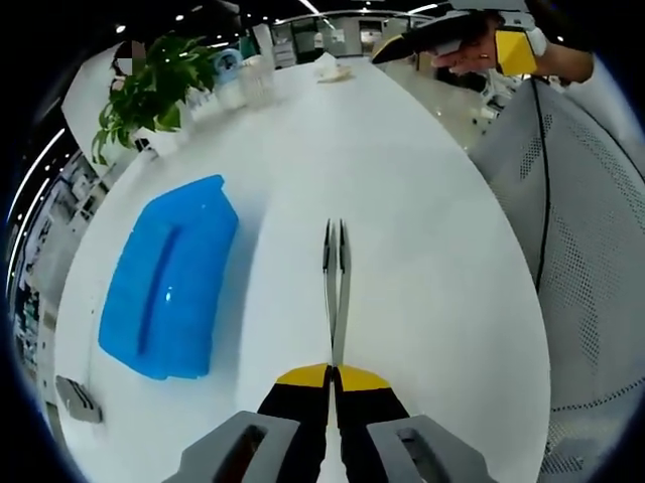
Euclidean distance the point at (x=325, y=158) to the point at (x=391, y=280) (centimeters) ... 16.9
Euclidean distance the point at (x=458, y=310) to the point at (x=464, y=423) (centimeters) ... 8.2
Euclidean distance the point at (x=222, y=104) to the point at (x=254, y=303) (centimeters) ... 62.2
closer to camera (the point at (x=222, y=104) vs the point at (x=207, y=378)) ... point at (x=207, y=378)
